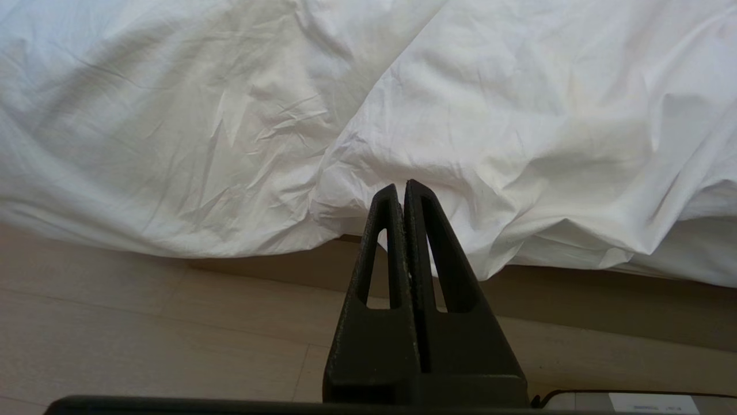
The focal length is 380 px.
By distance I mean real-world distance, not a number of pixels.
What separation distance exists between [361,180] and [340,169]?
0.027 metres

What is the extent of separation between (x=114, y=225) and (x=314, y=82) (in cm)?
33.2

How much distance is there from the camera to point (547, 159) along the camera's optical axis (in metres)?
0.255

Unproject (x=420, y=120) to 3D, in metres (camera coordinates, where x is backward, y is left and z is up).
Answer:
(-0.299, -0.040, 0.072)

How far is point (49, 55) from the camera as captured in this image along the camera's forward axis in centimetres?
41.4

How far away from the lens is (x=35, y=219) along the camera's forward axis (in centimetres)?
53.6

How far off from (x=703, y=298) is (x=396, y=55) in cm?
78.1

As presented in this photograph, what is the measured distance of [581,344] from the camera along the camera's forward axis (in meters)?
0.758

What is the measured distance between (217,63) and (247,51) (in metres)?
0.033

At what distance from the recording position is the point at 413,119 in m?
0.303

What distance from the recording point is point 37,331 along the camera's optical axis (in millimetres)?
800

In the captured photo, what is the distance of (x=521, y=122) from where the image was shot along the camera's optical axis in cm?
26.1

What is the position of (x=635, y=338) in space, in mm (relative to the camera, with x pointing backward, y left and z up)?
(-757, -537, -257)

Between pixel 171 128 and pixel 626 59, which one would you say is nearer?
pixel 626 59

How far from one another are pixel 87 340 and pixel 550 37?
0.975 meters

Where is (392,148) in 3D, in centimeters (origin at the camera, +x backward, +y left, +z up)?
(-30.3, -1.8, 5.0)

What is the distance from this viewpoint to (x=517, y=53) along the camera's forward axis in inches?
10.90

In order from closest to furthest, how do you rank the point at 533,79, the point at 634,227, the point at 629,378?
the point at 533,79
the point at 634,227
the point at 629,378

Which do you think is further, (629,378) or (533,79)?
(629,378)

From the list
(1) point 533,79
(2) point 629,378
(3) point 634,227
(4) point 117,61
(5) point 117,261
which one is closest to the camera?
(1) point 533,79

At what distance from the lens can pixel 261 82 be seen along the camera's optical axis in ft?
1.368

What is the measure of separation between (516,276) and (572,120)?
1.956 ft

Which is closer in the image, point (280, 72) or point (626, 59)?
point (626, 59)
